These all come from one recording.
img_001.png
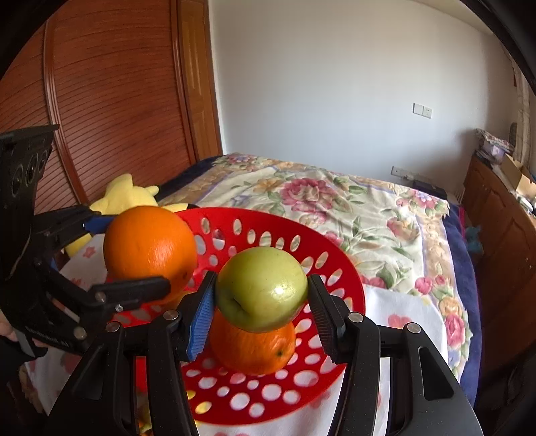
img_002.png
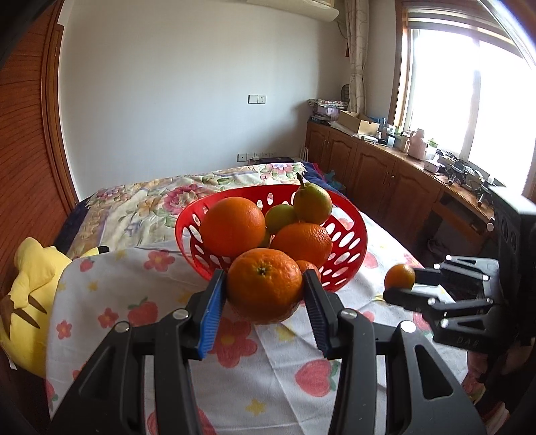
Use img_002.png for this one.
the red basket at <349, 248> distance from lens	26.7 centimetres
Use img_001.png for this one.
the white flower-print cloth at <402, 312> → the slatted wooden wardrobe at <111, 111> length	109.6 centimetres
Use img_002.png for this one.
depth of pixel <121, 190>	96.5 centimetres
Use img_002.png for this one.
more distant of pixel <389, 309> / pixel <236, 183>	Pixel <236, 183>
